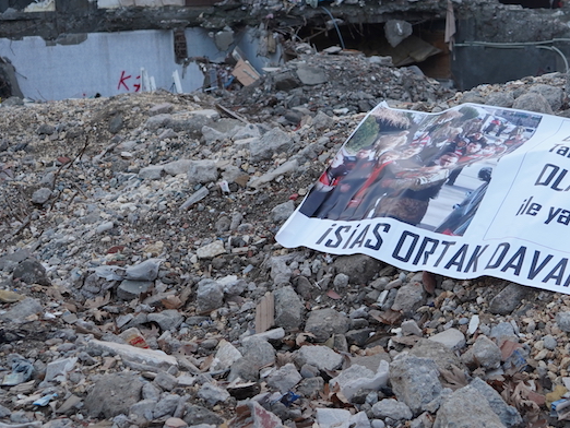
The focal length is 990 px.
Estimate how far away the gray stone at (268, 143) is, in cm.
729.7
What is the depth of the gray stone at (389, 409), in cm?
427.3
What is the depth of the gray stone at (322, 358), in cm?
478.1
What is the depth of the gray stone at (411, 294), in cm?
516.0
